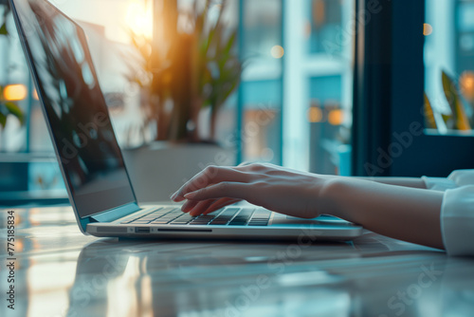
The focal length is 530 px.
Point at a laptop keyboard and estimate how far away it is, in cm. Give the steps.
Pixel: (202, 220)
Opposite edges: (120, 222), (270, 214)
Apparent size = sqrt((270 - 120)^2 + (222 - 214)^2) = 150 px
Real size: about 12.5 cm
Distance = focal length * real size / apparent size = 530 * 12.5 / 150 = 44.2 cm
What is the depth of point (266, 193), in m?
0.42
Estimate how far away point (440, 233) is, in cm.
36.4
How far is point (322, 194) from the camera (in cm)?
40.6
